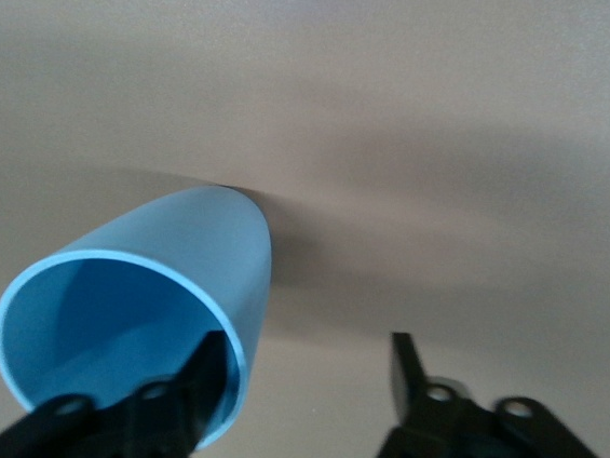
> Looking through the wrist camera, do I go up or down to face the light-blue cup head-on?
Up
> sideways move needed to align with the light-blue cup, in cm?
8.5 cm left
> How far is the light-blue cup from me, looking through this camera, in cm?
16.8 cm
